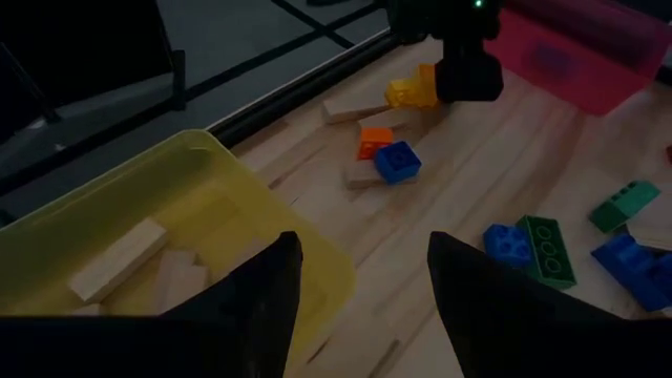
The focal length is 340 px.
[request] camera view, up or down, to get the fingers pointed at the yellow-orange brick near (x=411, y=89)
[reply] up
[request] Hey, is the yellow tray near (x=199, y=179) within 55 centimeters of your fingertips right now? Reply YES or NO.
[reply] YES
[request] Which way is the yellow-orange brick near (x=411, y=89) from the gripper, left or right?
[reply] right
